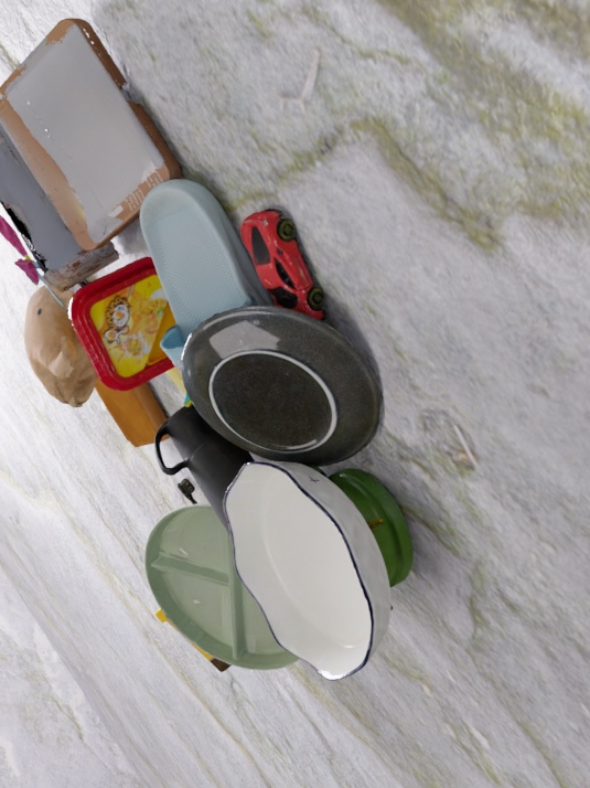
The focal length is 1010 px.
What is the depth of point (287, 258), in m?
0.811
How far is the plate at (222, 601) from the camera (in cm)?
117.9
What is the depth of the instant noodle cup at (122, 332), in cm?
105.5
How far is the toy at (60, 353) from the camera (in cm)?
114.5
